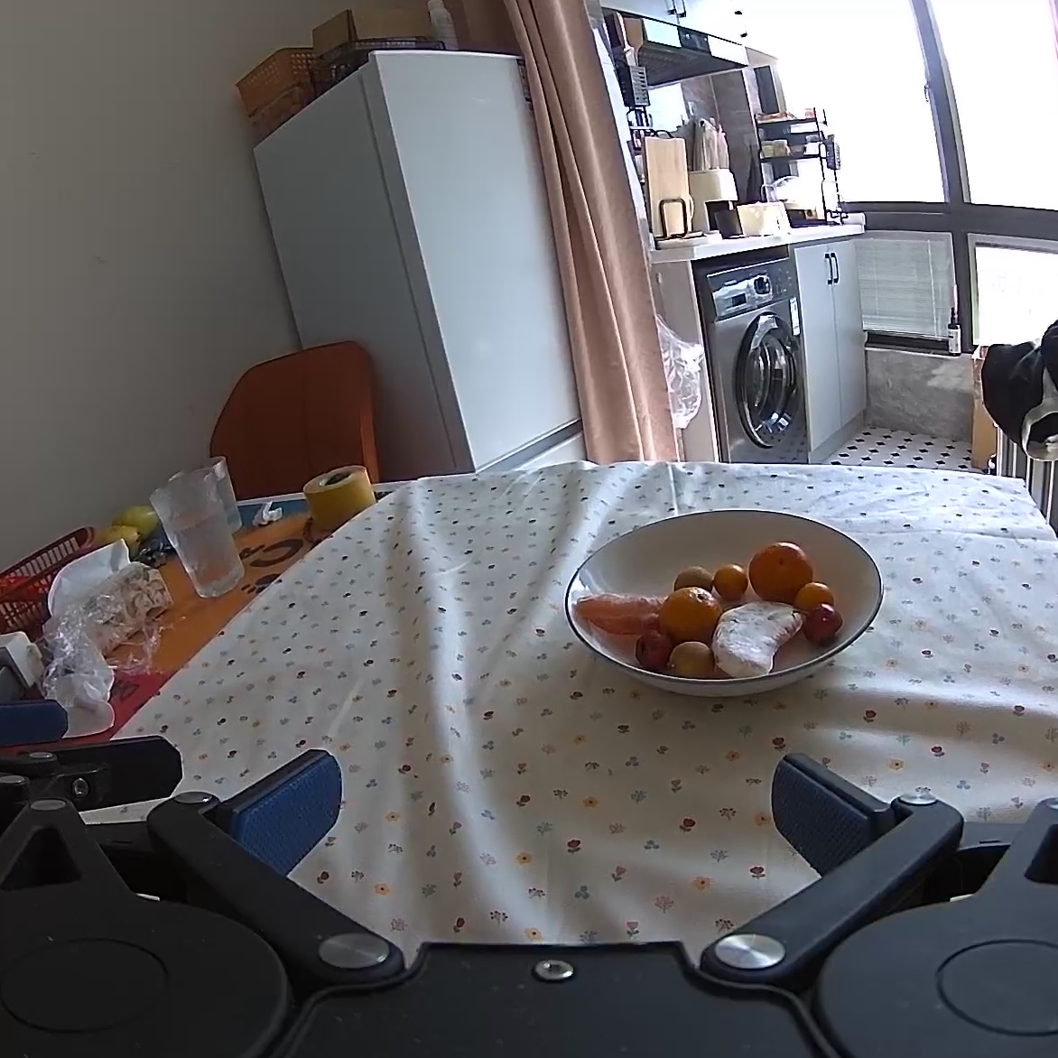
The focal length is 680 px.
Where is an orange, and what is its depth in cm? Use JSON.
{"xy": [782, 567], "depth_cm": 42.3}
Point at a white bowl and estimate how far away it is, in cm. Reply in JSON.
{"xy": [635, 563], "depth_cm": 48.7}
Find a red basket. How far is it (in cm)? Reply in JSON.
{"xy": [19, 607], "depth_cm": 61.7}
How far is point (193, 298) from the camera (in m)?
1.244
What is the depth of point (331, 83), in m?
1.011
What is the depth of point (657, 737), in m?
0.365
